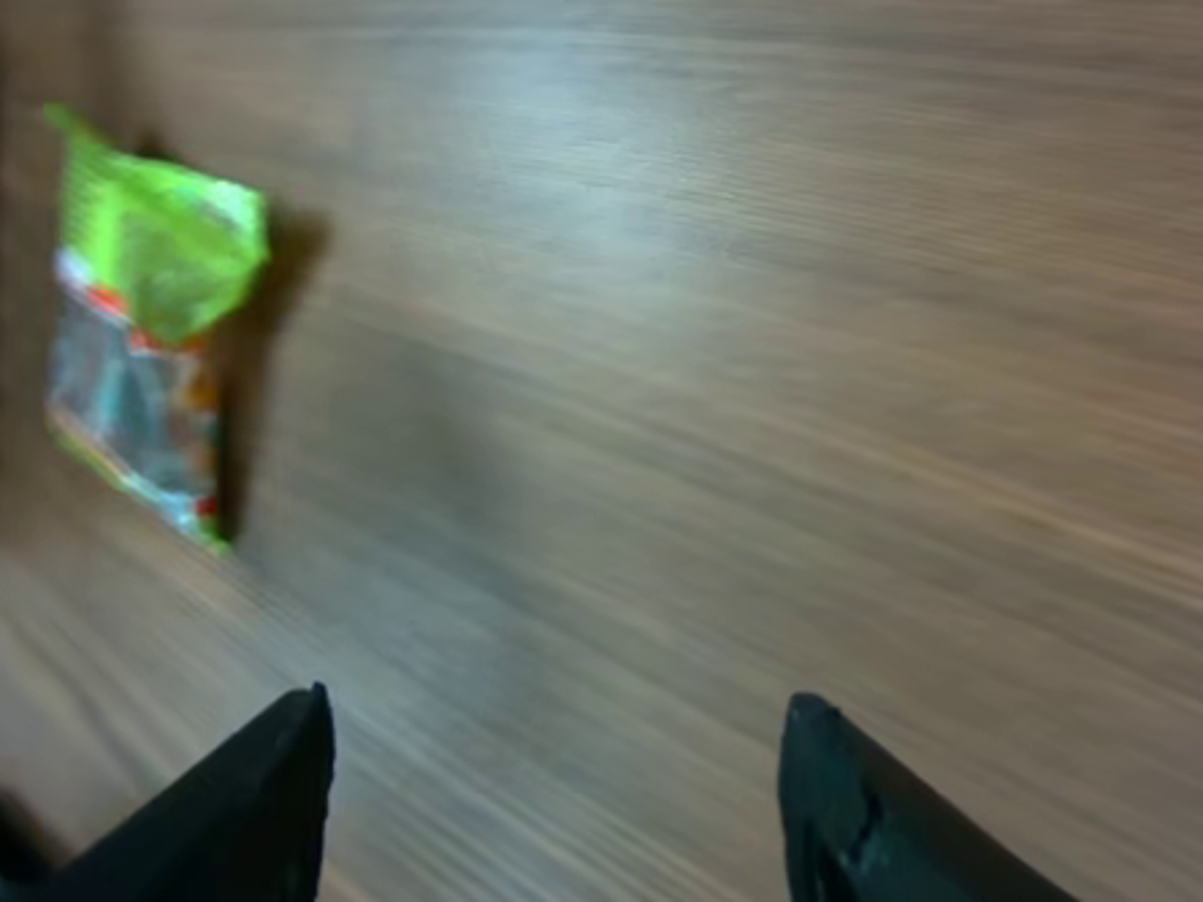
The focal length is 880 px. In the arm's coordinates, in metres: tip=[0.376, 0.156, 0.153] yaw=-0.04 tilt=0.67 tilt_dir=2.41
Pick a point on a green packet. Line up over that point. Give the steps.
Green packet: pixel (163, 247)
Where the gripper would land: (874, 533)
Error right in the image ≈ -0.264 m
Error up in the image ≈ 0.094 m
Image right, in the arm's axes = (cos(yaw), sin(yaw)) = (cos(-0.04), sin(-0.04)) = (0.999, -0.040)
Image up, in the arm's axes = (-sin(yaw), cos(yaw)) = (0.040, 0.999)
Move = error right · image right + error up · image up = -0.264 · (0.999, -0.040) + 0.094 · (0.040, 0.999) = (-0.260, 0.104) m
New position = tip + move = (0.376, 0.156) + (-0.260, 0.104) = (0.116, 0.260) m
Distance to move = √((-0.260)² + 0.104²) = 0.280 m
Lined up before moving (within 0.02 m)? 0.280 ≥ 0.02, so no
